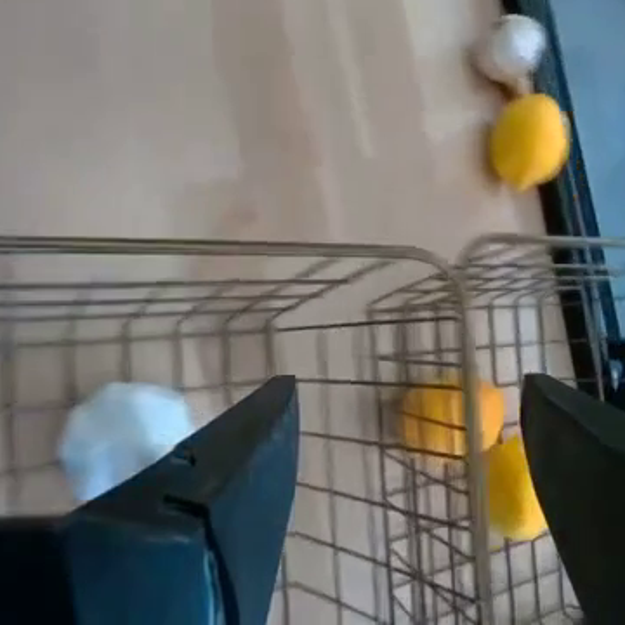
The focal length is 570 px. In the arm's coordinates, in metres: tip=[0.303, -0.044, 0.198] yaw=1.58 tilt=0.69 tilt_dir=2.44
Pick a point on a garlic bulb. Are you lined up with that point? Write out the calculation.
Garlic bulb: at (125, 433)
Going straight down, the gripper lands at: (188, 397)
Offset right in the picture ≈ -0.028 m
Offset up in the picture ≈ -0.016 m
Picture right, in the arm's axes = (cos(yaw), sin(yaw)) = (cos(1.58), sin(1.58)) = (-0.009, 1.000)
Picture up, in the arm's axes = (-sin(yaw), cos(yaw)) = (-1.000, -0.009)
Move = offset right × picture right + offset up × picture up = -0.028 × (-0.009, 1.000) + (-0.016) × (-1.000, -0.009) = (0.016, -0.028) m
Goal = tip + move = (0.303, -0.044) + (0.016, -0.028) = (0.319, -0.072) m
Length of the move = √(0.016² + (-0.028)²) = 0.032 m
Lined up (within 0.02 m)? 0.032 ≥ 0.02, so no
